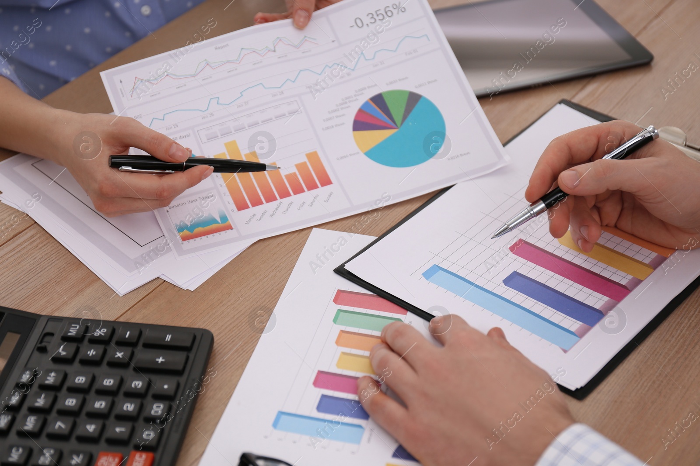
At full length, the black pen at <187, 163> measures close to 13 cm.
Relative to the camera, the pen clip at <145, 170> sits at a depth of 46 cm.
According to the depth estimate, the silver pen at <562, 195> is 45 cm from the camera.
